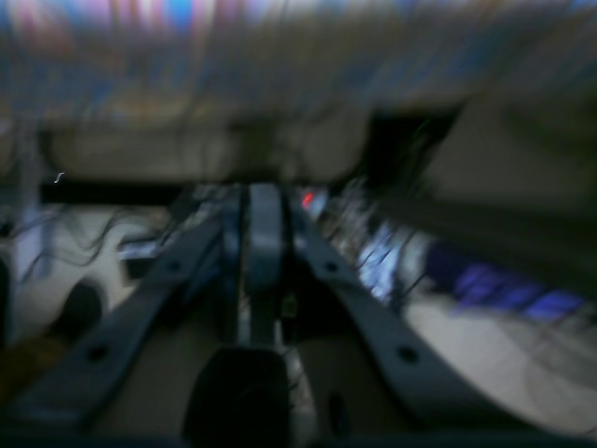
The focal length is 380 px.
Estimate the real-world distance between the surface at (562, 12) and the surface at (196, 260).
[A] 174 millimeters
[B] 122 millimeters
[A] 174 millimeters

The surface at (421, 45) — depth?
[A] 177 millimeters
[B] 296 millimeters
[A] 177 millimeters

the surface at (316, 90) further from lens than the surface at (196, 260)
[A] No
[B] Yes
[B] Yes

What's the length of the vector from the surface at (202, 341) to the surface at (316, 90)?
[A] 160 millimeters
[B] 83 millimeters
[A] 160 millimeters

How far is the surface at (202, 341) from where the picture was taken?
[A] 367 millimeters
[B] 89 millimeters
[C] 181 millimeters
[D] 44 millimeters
[B] 89 millimeters

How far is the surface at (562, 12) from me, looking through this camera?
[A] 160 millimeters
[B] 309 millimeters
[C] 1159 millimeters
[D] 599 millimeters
[A] 160 millimeters

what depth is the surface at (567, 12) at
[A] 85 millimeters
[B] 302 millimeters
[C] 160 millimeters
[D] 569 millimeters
[C] 160 millimeters

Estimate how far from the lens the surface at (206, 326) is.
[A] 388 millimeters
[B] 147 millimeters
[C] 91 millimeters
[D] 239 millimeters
[C] 91 millimeters

